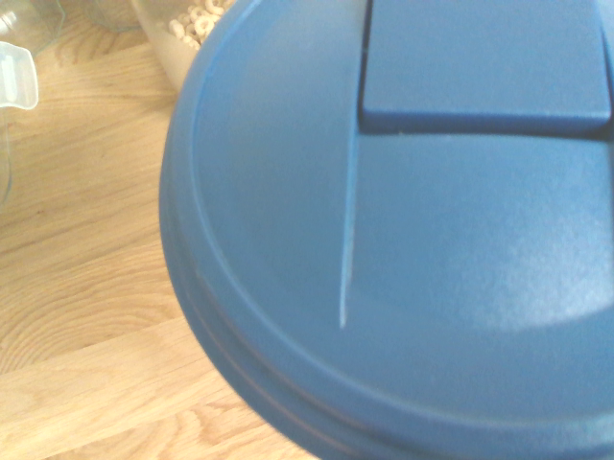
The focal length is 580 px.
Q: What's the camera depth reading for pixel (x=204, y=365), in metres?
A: 0.311 m
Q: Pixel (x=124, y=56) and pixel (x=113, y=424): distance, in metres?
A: 0.240 m
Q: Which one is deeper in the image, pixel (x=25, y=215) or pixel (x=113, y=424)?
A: pixel (x=25, y=215)
